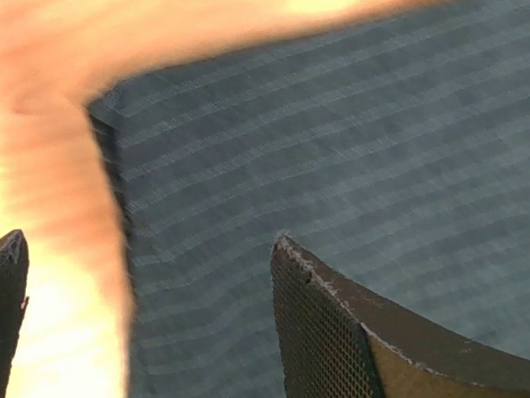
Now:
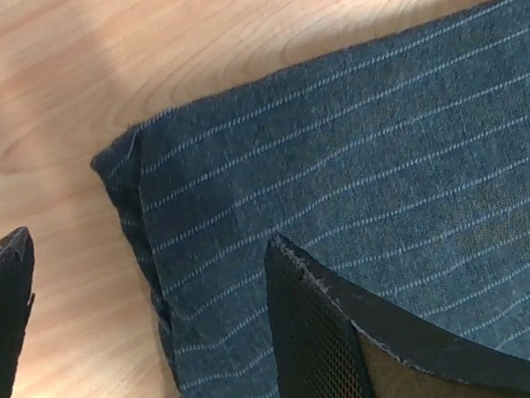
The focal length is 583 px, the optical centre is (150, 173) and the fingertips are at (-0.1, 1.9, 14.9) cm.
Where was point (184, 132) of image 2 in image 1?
[156, 89]
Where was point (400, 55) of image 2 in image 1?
[315, 50]
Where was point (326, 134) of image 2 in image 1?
[259, 104]
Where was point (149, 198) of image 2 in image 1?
[125, 138]
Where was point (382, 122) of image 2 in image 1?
[300, 99]
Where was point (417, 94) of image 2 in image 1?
[327, 81]
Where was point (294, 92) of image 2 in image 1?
[238, 70]
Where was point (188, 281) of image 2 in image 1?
[148, 206]
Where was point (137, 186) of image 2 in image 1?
[117, 127]
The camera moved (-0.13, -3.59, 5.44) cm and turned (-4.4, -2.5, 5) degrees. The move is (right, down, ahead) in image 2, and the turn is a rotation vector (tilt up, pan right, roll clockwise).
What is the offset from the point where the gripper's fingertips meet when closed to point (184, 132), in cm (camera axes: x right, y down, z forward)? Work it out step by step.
Match in image 1: (156, 89)
Lens distortion: small
With the camera's turn undone = (156, 89) rotated by (4.4, 2.5, -5) degrees = (172, 41)
Parallax in y = 41 − 132 = -91 px
Pixels from centre = 41 − 173 = -132 px
Depth = (focal length × move down − pixels from centre × move ahead) ÷ parallax = (583 × (-3.59) − (-132) × 5.44) ÷ (-91) = (-2092.97 − (-718.08)) ÷ (-91) = -1374.89 ÷ (-91) = 15.1 cm
Right of the camera = (x − centre x) × depth ÷ focal length = (184 − 150) × 15.1 ÷ 583 = 0.9 cm
Down from the camera = (y − centre y) × depth ÷ focal length = (132 − 173) × 15.1 ÷ 583 = -1.1 cm
From the fingertips = (right, down, depth) − fingertips = (0.9, -1.1, 15.1) − (-0.1, 1.9, 14.9) = (1.0, -3.0, 0.2) cm
If I closed now, would that point be between the fingertips? no
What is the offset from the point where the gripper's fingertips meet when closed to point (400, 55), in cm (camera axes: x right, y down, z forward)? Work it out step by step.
Match in image 1: (315, 50)
Lens distortion: small
With the camera's turn undone = (315, 50) rotated by (4.4, 2.5, -5) degrees = (333, -15)
Parallax in y = -15 − 55 = -70 px
Pixels from centre = -15 − 173 = -188 px
Depth = (focal length × move down − pixels from centre × move ahead) ÷ parallax = (583 × (-3.59) − (-188) × 5.44) ÷ (-70) = (-2092.97 − (-1022.72)) ÷ (-70) = -1070.25 ÷ (-70) = 15.3 cm
Right of the camera = (x − centre x) × depth ÷ focal length = (400 − 150) × 15.3 ÷ 583 = 6.6 cm
Down from the camera = (y − centre y) × depth ÷ focal length = (55 − 173) × 15.3 ÷ 583 = -3.1 cm
From the fingertips = (right, down, depth) − fingertips = (6.6, -3.1, 15.3) − (-0.1, 1.9, 14.9) = (6.7, -5.0, 0.4) cm
If I closed now, would that point be between the fingertips? no
